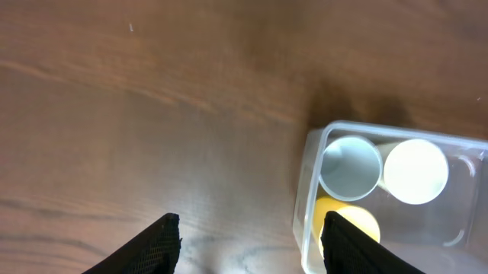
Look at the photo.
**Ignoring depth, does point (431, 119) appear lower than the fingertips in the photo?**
no

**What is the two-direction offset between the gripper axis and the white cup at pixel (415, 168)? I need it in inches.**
8.2 right, 3.7 down

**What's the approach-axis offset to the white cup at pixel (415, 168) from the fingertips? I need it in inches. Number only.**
7.2

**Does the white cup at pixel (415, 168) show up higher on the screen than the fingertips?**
yes

